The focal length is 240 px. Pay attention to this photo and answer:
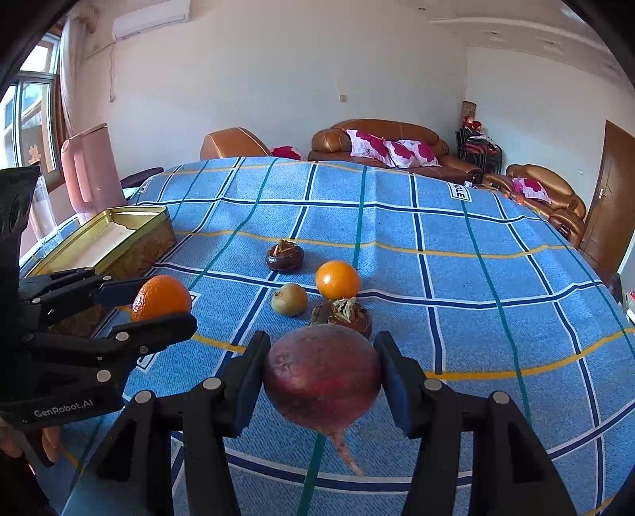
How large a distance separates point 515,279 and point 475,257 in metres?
0.059

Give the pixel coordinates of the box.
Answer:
(119, 238)

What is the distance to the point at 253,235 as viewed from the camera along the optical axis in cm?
30.0

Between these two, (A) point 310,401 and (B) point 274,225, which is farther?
(B) point 274,225

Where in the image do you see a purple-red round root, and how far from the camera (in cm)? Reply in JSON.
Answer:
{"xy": [322, 381], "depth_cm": 8.1}

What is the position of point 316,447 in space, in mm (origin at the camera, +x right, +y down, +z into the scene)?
(-2, 100, 115)

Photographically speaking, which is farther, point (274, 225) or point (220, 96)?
point (220, 96)

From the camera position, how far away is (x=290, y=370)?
0.085 meters

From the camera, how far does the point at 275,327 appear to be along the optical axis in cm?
18.9

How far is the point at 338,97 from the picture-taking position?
2.262m

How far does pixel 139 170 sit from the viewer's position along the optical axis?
1797 millimetres

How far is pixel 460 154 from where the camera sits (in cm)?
302.9

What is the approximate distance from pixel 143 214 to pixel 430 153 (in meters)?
3.005

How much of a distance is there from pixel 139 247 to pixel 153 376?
6.46 inches

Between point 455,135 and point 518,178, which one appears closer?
point 518,178

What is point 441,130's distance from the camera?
3.018m

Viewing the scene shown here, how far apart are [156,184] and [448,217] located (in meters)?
0.546

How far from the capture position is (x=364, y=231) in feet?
0.975

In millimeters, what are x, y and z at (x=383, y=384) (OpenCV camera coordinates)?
(27, 47, 93)
